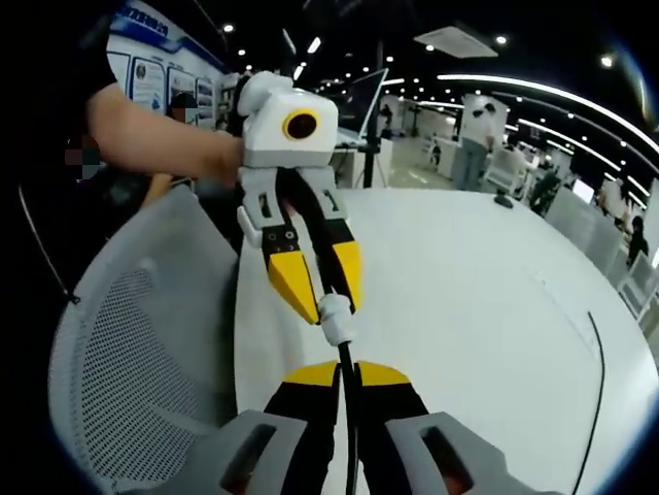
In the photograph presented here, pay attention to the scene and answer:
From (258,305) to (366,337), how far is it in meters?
0.15

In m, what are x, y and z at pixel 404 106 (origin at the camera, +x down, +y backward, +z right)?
(-4.027, -4.704, 1.804)

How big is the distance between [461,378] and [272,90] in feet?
1.11

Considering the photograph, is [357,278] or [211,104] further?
[211,104]

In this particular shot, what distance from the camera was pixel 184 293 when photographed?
219 millimetres

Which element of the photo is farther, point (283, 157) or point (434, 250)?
point (434, 250)

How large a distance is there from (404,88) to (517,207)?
5791 millimetres

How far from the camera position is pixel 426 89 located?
428.9cm

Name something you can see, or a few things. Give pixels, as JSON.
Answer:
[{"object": "grey mesh chair", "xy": [125, 352]}, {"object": "cable", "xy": [350, 415]}]

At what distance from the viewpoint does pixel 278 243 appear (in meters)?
0.14

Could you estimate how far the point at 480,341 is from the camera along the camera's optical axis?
9.18 inches

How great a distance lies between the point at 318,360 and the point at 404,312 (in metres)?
0.13

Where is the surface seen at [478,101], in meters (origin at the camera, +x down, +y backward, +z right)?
(-3.998, -3.694, 3.654)

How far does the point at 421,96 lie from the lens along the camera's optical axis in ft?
14.64

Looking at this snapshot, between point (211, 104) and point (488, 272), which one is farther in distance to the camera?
point (211, 104)

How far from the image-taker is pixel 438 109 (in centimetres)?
443.9

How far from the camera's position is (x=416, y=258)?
0.38 metres

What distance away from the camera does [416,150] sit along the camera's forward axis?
461.3cm
